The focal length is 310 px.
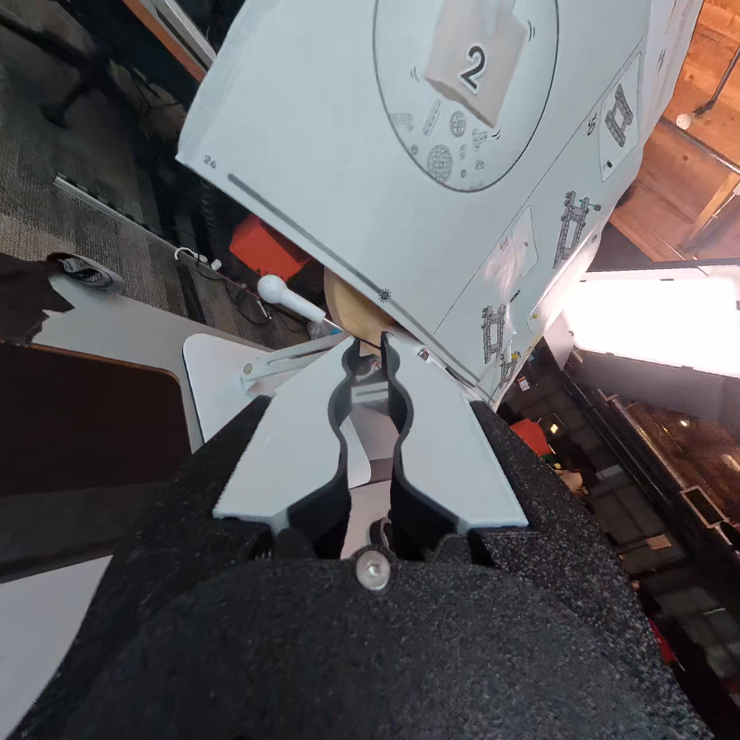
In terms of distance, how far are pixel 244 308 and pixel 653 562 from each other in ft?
22.992

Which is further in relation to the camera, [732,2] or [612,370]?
[732,2]

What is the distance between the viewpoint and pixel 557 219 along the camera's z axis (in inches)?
8.06

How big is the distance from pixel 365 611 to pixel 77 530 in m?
0.171

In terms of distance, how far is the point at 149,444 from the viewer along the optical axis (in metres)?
0.192

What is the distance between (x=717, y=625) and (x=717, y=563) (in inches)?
31.93

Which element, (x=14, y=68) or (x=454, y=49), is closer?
(x=454, y=49)

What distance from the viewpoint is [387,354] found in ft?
0.409

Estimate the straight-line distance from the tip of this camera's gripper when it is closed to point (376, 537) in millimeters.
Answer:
252

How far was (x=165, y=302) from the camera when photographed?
125.1 centimetres

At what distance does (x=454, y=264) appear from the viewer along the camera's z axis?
0.166 meters

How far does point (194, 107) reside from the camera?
89 mm

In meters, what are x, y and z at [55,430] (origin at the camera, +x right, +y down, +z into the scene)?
(-0.160, 0.031, 0.158)

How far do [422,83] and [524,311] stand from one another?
0.180m

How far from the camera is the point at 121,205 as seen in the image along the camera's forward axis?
133.7 cm

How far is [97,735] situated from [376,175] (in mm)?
148

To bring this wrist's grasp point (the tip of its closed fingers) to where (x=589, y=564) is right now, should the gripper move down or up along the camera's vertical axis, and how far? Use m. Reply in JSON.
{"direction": "down", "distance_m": 0.050}

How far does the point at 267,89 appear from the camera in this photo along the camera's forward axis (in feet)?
0.303

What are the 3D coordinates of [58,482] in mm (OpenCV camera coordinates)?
(-148, 54, 147)

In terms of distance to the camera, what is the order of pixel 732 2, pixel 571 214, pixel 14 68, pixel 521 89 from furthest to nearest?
pixel 732 2
pixel 14 68
pixel 571 214
pixel 521 89

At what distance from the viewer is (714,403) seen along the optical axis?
499 mm

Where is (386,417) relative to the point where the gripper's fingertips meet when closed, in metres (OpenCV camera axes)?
(0.029, 0.100, 0.407)

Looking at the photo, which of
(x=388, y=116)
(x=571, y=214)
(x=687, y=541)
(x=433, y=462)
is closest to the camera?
(x=433, y=462)

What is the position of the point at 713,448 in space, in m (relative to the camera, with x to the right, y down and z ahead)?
(5.526, 1.263, 4.998)

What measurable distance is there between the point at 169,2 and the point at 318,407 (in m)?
1.755

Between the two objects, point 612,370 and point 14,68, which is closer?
point 612,370

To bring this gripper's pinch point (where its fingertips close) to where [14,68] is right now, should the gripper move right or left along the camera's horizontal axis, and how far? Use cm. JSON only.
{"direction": "left", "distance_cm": 144.6}
